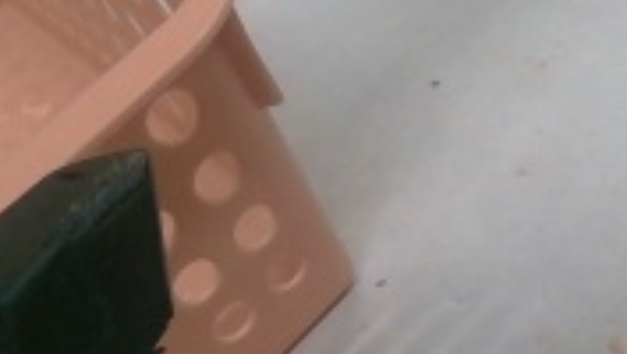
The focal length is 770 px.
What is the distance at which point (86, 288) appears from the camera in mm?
84

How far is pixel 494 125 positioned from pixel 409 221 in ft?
0.11

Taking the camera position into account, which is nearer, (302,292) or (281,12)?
(302,292)

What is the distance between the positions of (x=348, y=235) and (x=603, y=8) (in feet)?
0.32

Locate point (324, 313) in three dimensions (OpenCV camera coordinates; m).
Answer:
(0.003, 0.032, 0.179)

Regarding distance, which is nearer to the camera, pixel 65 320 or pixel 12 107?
pixel 65 320

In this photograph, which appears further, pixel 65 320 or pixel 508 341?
pixel 508 341

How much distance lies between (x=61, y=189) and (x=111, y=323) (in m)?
0.02

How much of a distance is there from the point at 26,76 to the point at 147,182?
223mm

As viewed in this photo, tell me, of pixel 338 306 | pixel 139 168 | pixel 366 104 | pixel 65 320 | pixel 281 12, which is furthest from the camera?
pixel 281 12

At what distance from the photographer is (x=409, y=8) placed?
0.24m

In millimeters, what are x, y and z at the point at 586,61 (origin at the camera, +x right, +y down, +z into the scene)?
(72, -31, 199)

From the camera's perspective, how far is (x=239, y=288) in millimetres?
155

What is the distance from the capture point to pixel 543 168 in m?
0.18

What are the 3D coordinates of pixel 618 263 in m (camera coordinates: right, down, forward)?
(0.065, 0.018, 0.157)

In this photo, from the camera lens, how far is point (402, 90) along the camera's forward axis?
0.723 ft

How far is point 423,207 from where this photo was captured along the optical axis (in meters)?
0.19

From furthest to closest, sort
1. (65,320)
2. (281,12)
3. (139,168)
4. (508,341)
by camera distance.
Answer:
1. (281,12)
2. (508,341)
3. (139,168)
4. (65,320)

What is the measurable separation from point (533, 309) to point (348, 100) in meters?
0.09

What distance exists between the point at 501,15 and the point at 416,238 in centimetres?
8.0

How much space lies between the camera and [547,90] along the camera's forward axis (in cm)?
19.8

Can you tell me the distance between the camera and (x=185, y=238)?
141mm

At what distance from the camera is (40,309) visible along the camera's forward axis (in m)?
0.07
